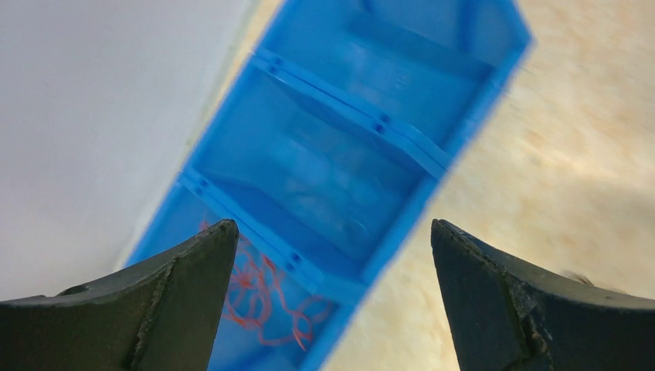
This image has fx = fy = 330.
Prompt: So is the surface at (x=493, y=323) further from the camera than 6 centimetres, would you say? True or false?
Response: true

Prompt: So is the surface at (x=264, y=198) further from the camera than 20 centimetres, would you say? True or false?
Response: true

Prompt: So is the surface at (x=416, y=331) further from the camera than 50 centimetres, would you say? True or false?
Response: false

Prompt: So is the surface at (x=413, y=101) further from the camera than 86 centimetres, would you say? True or false?
Response: false

